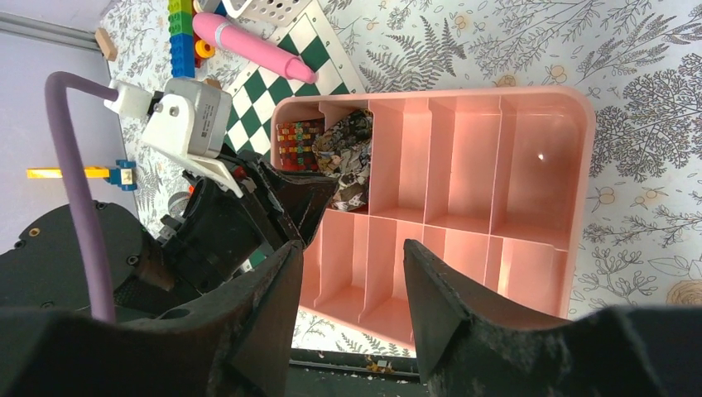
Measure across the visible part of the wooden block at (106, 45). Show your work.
Physical span ~ 7.7 cm
Edges: (98, 29), (114, 60)
Span in the image = sqrt((114 - 98)**2 + (60 - 29)**2) = 35 px
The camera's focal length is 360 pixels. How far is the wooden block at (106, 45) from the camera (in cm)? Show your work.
Depth = focal length * physical span / span in the image = 360 * 7.7 / 35 = 79.2 cm
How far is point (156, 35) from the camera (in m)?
0.661
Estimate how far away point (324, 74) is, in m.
0.457
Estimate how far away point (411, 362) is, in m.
0.443
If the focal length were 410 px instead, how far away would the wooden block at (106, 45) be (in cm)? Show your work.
Depth = focal length * physical span / span in the image = 410 * 7.7 / 35 = 90.2 cm
